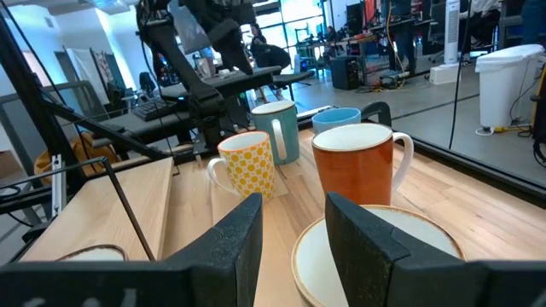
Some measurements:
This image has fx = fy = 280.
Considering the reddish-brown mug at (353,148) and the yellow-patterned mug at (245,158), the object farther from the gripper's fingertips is the yellow-patterned mug.
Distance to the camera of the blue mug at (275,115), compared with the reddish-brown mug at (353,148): farther.
